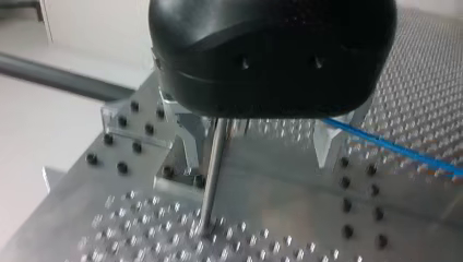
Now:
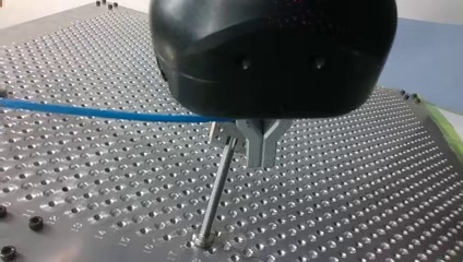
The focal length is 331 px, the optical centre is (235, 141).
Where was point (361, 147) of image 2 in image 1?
out of view
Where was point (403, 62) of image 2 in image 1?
out of view
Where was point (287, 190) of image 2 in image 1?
out of view
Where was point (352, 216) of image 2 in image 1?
out of view
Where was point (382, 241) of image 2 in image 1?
out of view
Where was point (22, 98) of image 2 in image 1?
hidden
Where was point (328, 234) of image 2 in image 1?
out of view
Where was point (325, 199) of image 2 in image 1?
out of view
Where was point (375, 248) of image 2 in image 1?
out of view
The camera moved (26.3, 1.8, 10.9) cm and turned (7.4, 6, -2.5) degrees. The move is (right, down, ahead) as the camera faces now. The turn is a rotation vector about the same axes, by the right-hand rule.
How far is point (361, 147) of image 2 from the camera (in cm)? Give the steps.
Same point in image 1: out of view, so can't triangulate
Depth by eye ≈ 51.6 cm
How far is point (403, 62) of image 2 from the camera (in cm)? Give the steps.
Same point in image 1: out of view, so can't triangulate
Depth by eye ≈ 104.1 cm
